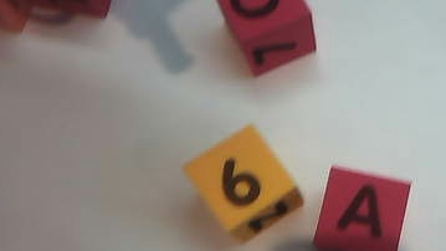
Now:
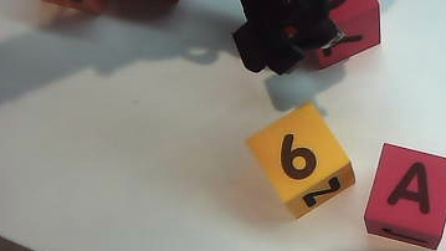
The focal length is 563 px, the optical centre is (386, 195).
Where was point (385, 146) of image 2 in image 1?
[333, 169]
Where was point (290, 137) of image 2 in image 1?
[231, 162]
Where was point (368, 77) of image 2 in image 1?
[313, 92]
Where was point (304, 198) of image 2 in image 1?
[250, 224]
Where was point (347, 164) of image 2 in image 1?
[293, 188]
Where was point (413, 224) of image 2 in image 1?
[365, 248]
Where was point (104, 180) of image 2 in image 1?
[33, 212]
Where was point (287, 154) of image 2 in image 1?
[229, 181]
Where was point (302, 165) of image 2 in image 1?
[245, 192]
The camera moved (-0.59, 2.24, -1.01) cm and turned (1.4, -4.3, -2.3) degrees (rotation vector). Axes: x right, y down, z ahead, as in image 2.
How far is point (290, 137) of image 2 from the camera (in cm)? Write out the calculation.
Same point in image 1: (231, 162)
Lens distortion: small
Without the rotation = (231, 162) rotated by (-1.4, 4.3, 2.3) degrees = (277, 171)
Parallax in y = 171 - 137 = 34 px
Pixels from centre = 171 - 195 = -24 px
Depth = (focal length · move down - pixels from centre · move ahead) / parallax = (563 · 2.24 - (-24) · (-1.01)) / 34 = (1261.12 - 24.24) / 34 = 1236.88 / 34 = 36.4 cm
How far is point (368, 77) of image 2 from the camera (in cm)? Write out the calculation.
Same point in image 1: (313, 92)
Lens distortion: small
Without the rotation = (313, 92) rotated by (-1.4, 4.3, 2.3) degrees = (360, 105)
Parallax in y = 105 - 77 = 28 px
Pixels from centre = 105 - 195 = -90 px
Depth = (focal length · move down - pixels from centre · move ahead) / parallax = (563 · 2.24 - (-90) · (-1.01)) / 28 = (1261.12 - 90.9) / 28 = 1170.22 / 28 = 41.8 cm
